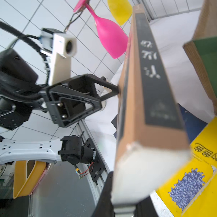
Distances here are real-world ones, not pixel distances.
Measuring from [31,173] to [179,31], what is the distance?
1.045 m

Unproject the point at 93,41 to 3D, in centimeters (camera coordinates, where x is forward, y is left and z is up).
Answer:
(68.2, 7.3, 33.9)

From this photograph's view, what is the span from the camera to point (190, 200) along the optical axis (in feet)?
0.741

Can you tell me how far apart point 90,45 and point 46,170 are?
30.09 inches

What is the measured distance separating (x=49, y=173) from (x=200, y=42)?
3.057ft

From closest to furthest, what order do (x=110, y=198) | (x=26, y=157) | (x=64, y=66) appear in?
(x=110, y=198) → (x=64, y=66) → (x=26, y=157)

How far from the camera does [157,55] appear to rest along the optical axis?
0.069 meters

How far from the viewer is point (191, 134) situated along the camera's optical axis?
0.868 feet

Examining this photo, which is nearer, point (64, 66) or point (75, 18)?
point (64, 66)

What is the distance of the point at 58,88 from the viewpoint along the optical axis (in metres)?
0.211

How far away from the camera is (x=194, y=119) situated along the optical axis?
10.60 inches

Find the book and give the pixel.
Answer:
(144,93)

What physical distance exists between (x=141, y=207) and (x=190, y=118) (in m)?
0.286

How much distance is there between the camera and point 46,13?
565 mm

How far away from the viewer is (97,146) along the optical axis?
0.575m

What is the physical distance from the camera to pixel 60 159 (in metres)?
0.466

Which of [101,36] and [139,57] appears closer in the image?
[139,57]

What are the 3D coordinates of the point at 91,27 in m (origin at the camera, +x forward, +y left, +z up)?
(0.653, 0.084, 0.394)
